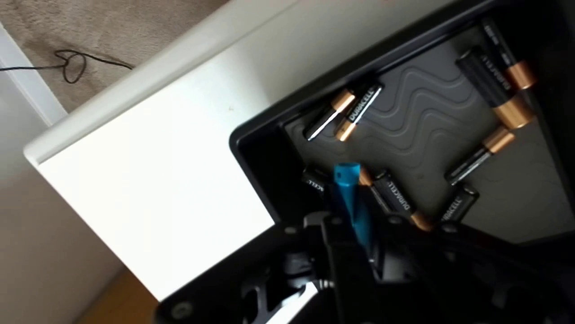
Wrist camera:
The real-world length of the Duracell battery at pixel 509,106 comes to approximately 0.051m.
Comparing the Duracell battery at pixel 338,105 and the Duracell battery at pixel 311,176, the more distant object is the Duracell battery at pixel 311,176.
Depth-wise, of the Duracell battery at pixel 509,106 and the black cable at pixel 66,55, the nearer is the Duracell battery.
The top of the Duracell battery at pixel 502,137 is 0.020m above the tabletop.
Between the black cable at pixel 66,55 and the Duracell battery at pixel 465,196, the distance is 1.264m.
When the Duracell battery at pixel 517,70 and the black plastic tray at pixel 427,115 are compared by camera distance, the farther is the black plastic tray.
